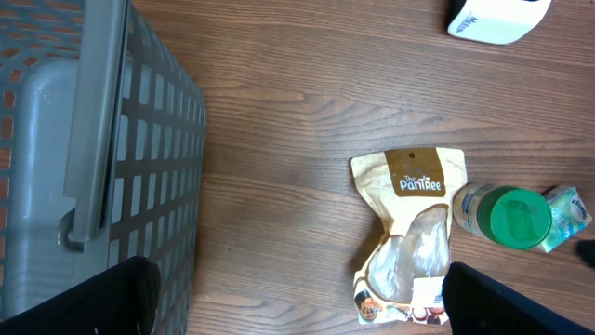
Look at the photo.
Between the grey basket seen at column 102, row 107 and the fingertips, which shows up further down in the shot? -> The fingertips
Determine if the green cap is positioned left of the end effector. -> No
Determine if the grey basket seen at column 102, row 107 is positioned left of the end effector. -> Yes
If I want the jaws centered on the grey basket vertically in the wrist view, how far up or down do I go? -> Up by 1.6 in
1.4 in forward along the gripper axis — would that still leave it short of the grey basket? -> Yes
